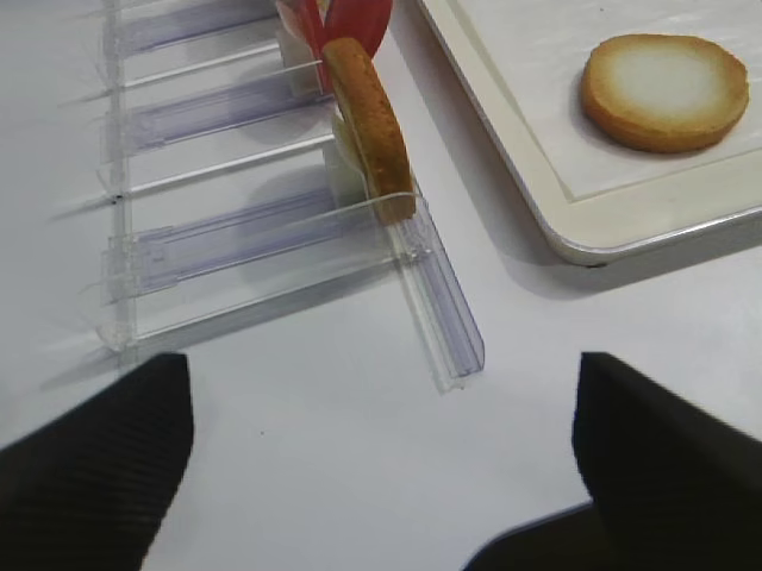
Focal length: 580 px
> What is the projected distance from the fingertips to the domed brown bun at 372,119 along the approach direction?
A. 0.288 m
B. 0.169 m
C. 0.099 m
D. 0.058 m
B
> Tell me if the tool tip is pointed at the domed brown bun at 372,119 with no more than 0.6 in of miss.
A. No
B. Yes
A
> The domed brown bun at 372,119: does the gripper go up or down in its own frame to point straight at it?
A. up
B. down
A
